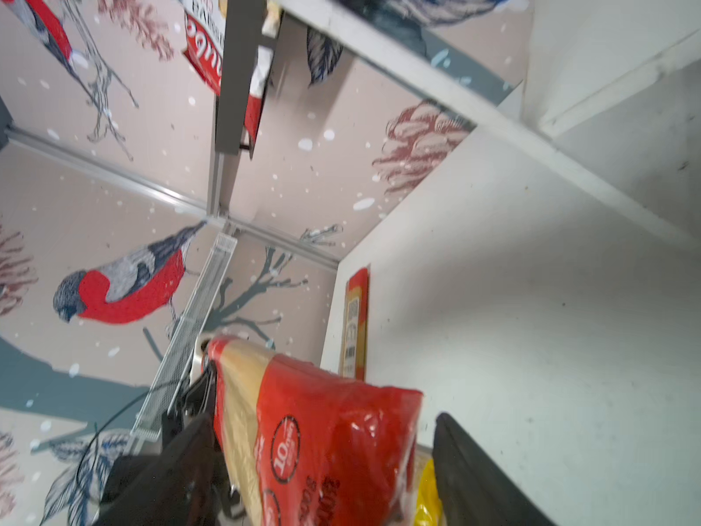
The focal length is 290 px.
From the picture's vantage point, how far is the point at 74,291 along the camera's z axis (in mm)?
647

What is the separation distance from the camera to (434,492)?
0.319m

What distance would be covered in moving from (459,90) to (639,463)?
0.810 feet

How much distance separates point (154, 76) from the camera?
0.548m

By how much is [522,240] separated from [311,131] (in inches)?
17.48

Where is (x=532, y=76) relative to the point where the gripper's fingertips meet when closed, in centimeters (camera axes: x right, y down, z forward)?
(10.7, -14.4, 7.3)

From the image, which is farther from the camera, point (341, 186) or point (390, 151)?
point (341, 186)

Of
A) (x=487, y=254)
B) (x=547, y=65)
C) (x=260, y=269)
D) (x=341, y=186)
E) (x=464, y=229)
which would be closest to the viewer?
(x=547, y=65)

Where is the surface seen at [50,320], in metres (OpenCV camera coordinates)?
(-0.680, 0.122, 0.609)

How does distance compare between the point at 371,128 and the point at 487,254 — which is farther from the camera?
the point at 371,128

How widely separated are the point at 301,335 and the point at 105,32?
76.0 centimetres

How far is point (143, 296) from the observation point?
2.330 ft

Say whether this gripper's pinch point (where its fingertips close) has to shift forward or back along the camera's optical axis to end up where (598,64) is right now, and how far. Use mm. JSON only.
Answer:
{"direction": "forward", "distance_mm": 39}

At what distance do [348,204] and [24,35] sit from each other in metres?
0.727

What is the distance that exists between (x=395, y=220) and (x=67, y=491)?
84.1 cm

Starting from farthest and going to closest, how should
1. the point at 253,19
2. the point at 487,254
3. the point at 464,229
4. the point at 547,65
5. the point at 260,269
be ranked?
the point at 260,269
the point at 464,229
the point at 487,254
the point at 253,19
the point at 547,65

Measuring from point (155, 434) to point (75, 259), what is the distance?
44.5 centimetres

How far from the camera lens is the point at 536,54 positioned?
0.171 meters

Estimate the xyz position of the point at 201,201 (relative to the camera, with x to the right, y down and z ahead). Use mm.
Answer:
(-439, -169, 829)

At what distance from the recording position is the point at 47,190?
27.03 inches

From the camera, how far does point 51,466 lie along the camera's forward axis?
0.538m

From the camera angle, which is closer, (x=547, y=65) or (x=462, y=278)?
(x=547, y=65)

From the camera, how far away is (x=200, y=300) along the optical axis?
2.348ft

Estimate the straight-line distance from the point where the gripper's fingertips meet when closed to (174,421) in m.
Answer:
0.271

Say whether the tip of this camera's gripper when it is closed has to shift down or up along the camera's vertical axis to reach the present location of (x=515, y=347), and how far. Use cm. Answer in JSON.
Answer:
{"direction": "down", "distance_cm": 2.9}

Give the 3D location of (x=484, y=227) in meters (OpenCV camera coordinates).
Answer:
(0.174, -0.044, 0.407)

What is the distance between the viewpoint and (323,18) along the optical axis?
121 mm
